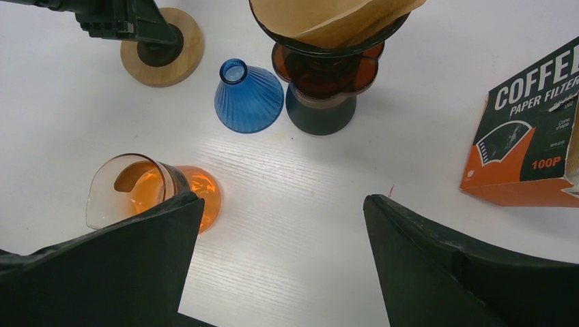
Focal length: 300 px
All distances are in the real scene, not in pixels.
How distant is the point at column 162, row 80 from the point at column 431, row 183? Tell me briefly. -> The distance is about 379 millimetres.
How far does the camera sit from the point at column 556, row 106? Answer in a sentence. -> The camera is 247 millimetres from the point at column 556, row 106.
What is the Euclidean distance between the point at column 556, row 106 and the point at column 82, row 20? Tell me briefly. -> approx 474 millimetres
Depth check: is the point at column 82, row 20 in front of the point at column 162, row 80 from the camera's point of view? (yes/no) -> Yes.
Find the depth of the point at column 202, row 39. Answer in a sentence. -> The camera is 420 millimetres from the point at column 202, row 39.
Measure the point at column 202, row 39 to the point at column 410, row 88, straight line. Tell me briefly. -> Around 295 millimetres, point to point.
distance from camera to the point at column 410, row 88? Tell me briefly. -> Close to 380 millimetres.
does the point at column 431, row 183 sit further than 700 millimetres away from the lens
(yes/no) -> No.
